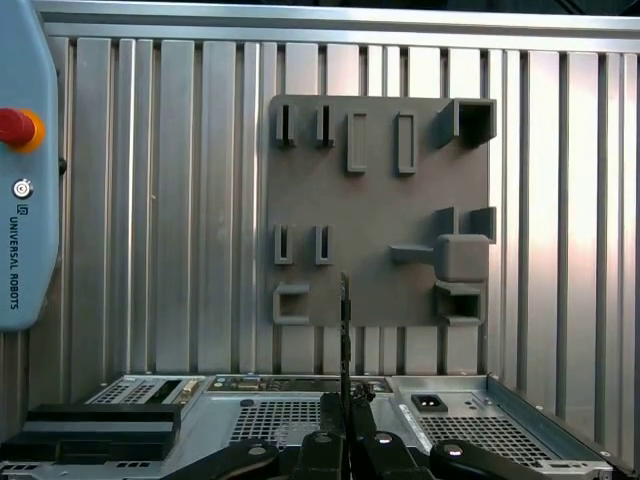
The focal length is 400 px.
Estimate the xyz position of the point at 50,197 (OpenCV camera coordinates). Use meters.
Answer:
(-0.230, -0.041, 0.337)

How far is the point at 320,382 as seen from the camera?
34.9 centimetres

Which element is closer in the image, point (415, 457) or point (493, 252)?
point (415, 457)

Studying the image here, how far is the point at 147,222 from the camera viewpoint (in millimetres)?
372

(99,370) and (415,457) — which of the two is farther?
(99,370)

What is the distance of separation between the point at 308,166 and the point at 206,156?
0.318ft

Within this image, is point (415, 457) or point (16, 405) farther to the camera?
point (16, 405)

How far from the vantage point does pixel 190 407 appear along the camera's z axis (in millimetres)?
292

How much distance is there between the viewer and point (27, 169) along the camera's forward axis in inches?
13.15

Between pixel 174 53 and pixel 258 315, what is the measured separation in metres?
0.261

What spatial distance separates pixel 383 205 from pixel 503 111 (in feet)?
0.496

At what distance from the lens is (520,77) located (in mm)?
387

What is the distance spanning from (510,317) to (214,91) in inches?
14.07

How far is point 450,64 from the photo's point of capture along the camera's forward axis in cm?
38.2

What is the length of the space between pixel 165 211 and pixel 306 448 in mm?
313

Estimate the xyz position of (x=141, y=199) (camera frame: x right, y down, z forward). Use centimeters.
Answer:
(-16.7, -4.3, 37.2)

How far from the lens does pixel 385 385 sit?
34.6 centimetres

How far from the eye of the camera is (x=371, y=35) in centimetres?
38.0

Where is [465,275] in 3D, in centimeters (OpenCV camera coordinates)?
(8.8, 1.8, 23.6)

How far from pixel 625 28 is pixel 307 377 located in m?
0.459

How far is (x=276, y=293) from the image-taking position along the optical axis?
334 millimetres
